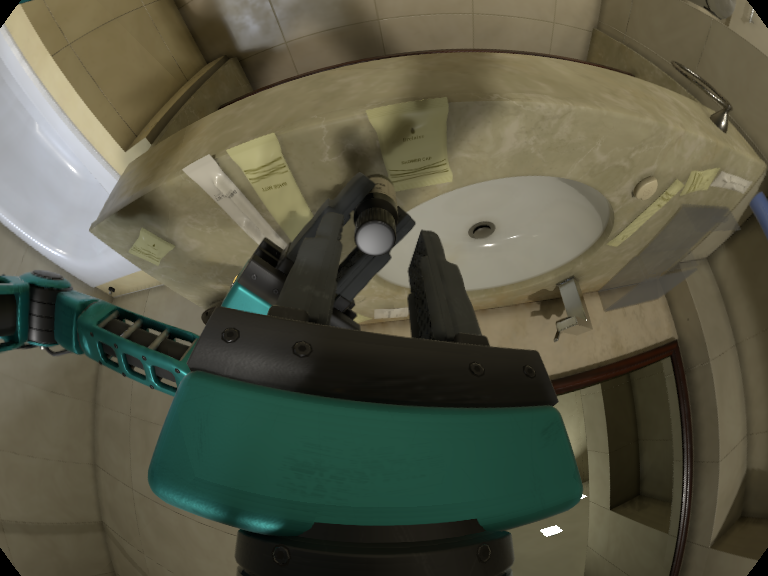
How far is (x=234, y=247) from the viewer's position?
38.0 cm

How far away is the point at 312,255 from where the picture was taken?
10.5 centimetres

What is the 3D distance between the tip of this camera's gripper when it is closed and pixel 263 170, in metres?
0.189

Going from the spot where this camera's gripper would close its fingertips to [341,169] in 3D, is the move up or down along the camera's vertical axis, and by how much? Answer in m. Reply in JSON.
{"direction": "up", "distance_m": 0.101}

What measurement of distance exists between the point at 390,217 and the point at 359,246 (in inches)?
0.99

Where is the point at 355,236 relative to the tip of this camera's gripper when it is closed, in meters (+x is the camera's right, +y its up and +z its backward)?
(-0.013, 0.004, -0.002)

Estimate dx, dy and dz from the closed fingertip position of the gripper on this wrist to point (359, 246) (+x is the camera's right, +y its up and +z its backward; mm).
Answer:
(-11, -1, -6)

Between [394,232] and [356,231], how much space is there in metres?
0.021

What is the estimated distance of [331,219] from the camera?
0.131m

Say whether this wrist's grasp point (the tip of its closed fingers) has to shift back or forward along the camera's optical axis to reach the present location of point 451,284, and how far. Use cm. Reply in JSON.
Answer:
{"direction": "back", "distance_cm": 4.1}

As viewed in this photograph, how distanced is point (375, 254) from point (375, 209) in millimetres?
27

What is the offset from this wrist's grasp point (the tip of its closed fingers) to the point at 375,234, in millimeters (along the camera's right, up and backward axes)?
(-1, 5, -1)

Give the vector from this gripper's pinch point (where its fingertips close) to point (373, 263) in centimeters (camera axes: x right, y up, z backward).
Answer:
(-0.4, -0.8, -3.9)

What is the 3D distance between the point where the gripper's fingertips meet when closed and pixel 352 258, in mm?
59

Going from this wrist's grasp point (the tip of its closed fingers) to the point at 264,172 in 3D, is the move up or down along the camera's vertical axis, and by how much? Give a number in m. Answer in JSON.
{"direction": "up", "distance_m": 0.098}

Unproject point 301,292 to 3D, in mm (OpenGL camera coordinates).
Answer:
(-27, -1, -88)

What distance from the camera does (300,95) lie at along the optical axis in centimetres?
27.0

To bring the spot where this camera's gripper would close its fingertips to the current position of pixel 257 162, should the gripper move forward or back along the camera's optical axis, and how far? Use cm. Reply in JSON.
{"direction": "forward", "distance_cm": 9.4}

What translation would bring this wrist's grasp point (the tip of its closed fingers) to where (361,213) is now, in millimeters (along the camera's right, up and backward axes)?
(-10, 20, -11)

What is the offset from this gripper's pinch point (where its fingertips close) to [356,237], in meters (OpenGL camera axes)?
(-0.012, 0.004, -0.002)
